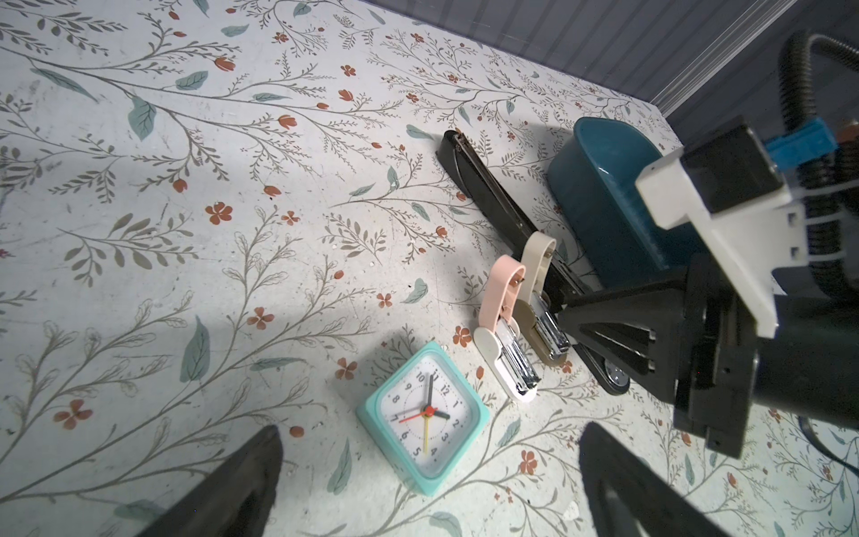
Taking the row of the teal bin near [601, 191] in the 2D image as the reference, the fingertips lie below it.
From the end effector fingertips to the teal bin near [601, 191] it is 305 millimetres.
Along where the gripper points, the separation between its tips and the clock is 64 millimetres.
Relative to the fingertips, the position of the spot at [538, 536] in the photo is lower.
